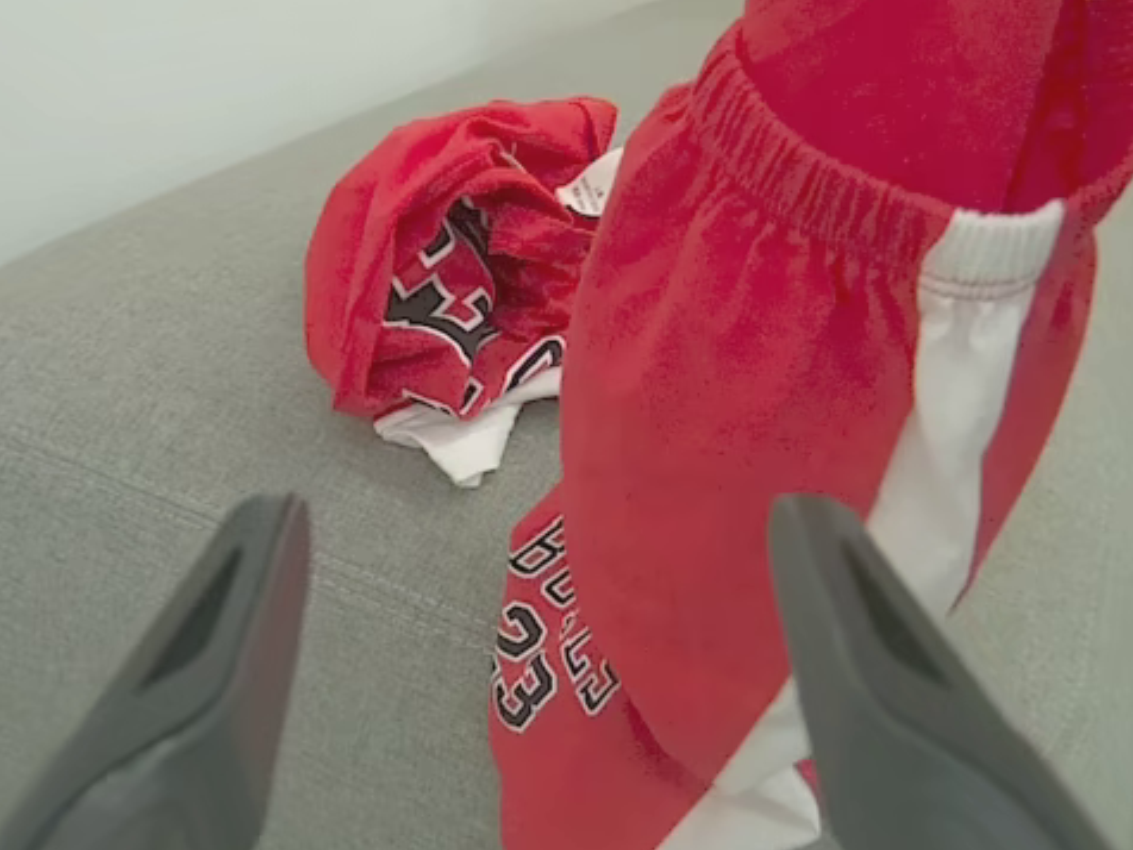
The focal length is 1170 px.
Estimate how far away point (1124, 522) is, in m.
0.480
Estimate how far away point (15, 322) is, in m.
0.477
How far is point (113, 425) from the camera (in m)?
0.434
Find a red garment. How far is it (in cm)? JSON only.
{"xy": [453, 239], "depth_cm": 38.5}
